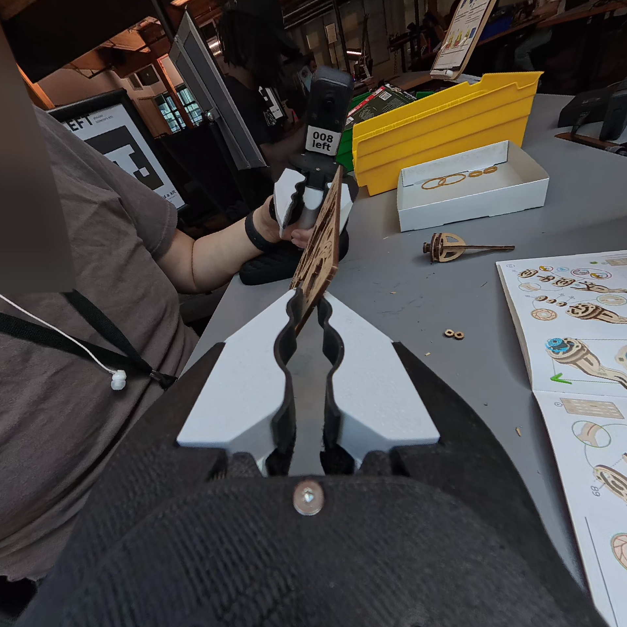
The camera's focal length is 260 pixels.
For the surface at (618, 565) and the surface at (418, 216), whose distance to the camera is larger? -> the surface at (418, 216)
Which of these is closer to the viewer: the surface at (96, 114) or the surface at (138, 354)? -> the surface at (138, 354)
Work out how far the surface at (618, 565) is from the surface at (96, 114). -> roughly 102.4 centimetres
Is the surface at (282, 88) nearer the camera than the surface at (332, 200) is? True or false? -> false
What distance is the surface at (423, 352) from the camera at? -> roughly 22.7 centimetres
